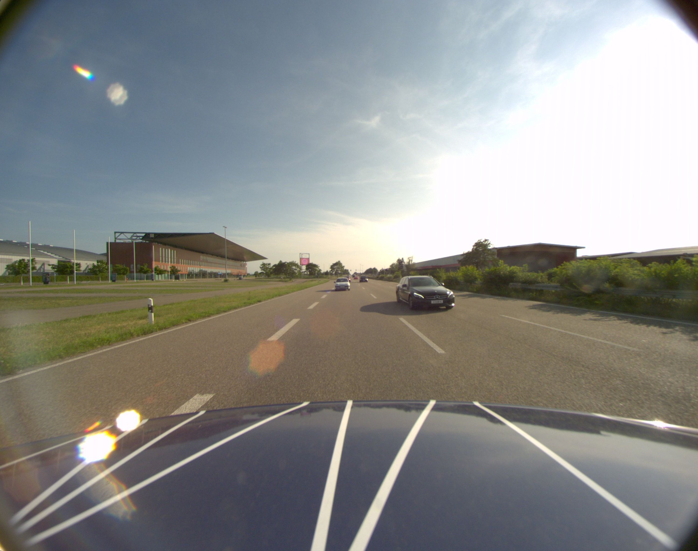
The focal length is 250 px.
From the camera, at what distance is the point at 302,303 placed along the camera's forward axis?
15.8 meters

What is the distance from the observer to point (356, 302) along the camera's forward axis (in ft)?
50.1

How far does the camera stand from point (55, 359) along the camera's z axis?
206 inches

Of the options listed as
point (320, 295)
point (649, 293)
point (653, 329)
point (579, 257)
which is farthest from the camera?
point (579, 257)

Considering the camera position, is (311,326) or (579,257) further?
(579,257)

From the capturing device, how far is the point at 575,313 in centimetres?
912

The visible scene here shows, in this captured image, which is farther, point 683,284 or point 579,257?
point 579,257

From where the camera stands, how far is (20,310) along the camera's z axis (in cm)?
1796

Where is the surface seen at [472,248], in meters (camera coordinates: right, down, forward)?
(31.05, -7.52, 62.21)

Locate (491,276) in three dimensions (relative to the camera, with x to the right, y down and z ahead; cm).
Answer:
(955, -9, 1660)

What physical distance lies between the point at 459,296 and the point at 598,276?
7209 mm

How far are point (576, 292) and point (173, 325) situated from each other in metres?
16.4

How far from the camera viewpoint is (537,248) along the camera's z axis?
71.4 metres

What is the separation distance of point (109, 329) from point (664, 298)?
19286 millimetres

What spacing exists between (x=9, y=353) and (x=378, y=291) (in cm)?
2107

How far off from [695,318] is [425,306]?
26.2 ft

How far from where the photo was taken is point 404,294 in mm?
12167

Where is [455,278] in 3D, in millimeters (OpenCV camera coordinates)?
(10077, 10, 23538)

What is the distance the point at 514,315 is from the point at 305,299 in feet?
44.3

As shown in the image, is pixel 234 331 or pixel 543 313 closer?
pixel 234 331

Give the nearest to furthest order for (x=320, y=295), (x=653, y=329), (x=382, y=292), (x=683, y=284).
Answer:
(x=653, y=329) → (x=683, y=284) → (x=320, y=295) → (x=382, y=292)

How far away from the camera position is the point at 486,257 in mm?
60556

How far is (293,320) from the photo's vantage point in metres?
9.71
